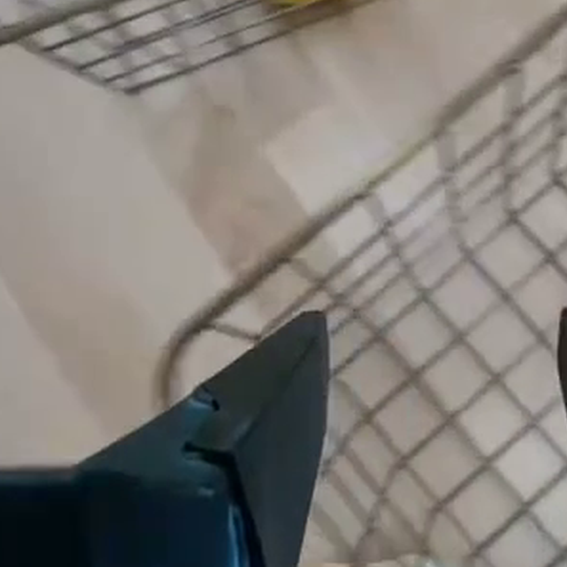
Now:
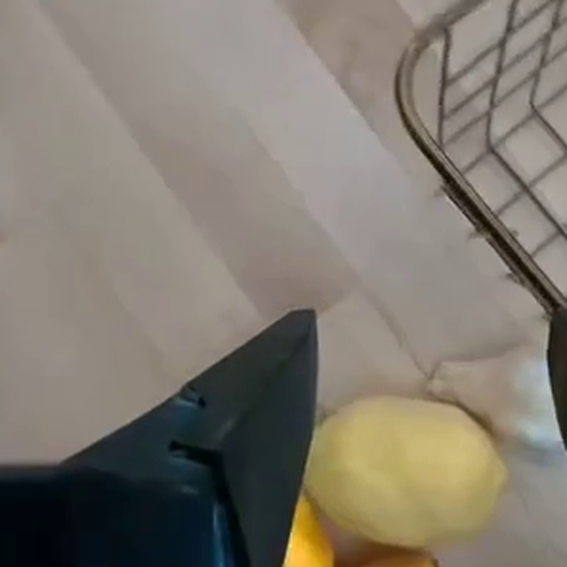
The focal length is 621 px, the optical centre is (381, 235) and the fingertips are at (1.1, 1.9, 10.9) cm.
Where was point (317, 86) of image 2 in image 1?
[206, 270]
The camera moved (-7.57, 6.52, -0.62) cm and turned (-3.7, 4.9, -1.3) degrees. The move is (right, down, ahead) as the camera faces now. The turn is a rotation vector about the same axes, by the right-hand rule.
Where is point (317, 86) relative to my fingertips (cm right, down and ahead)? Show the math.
In image 1: (206, 270)
Lens distortion: small
Without the rotation = (206, 270) rotated by (3.7, -4.9, 1.3) degrees = (147, 226)
Shift in x = 147 − 317 = -170 px
Pixels from centre = 147 − 381 = -234 px
Depth = (focal length × move right − pixels from centre × move ahead) ÷ shift = (621 × (-7.57) − (-234) × (-0.62)) ÷ (-170) = (-4700.97 − 145.08) ÷ (-170) = -4846.05 ÷ (-170) = 28.5 cm
Right of the camera = (x − centre x) × depth ÷ focal length = (317 − 381) × 28.5 ÷ 621 = -2.9 cm
Down from the camera = (y − centre y) × depth ÷ focal length = (86 − 235) × 28.5 ÷ 621 = -6.8 cm
From the fingertips = (right, down, depth) − fingertips = (-2.9, -6.8, 28.5) − (1.1, 1.9, 10.9) = (-4.0, -8.7, 17.6) cm
Between the fingers? no
